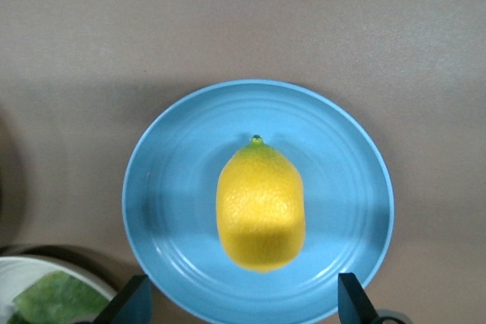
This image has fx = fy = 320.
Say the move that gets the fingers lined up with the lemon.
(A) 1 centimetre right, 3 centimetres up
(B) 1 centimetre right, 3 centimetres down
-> (A) 1 centimetre right, 3 centimetres up
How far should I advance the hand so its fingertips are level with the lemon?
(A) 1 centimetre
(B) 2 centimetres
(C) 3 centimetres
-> (C) 3 centimetres
